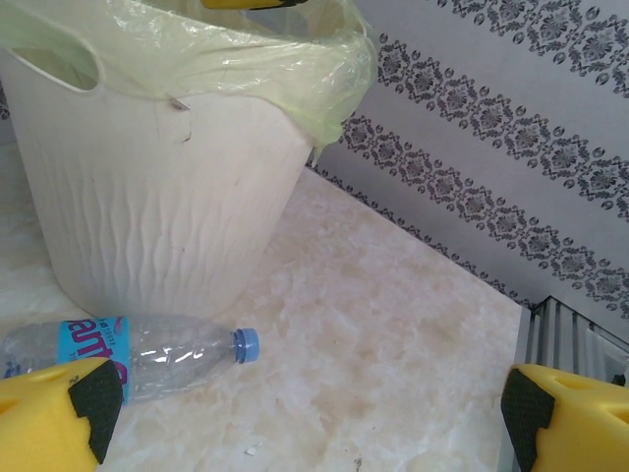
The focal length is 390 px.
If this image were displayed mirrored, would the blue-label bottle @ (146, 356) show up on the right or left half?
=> right
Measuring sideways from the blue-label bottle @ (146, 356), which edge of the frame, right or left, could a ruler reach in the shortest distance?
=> left
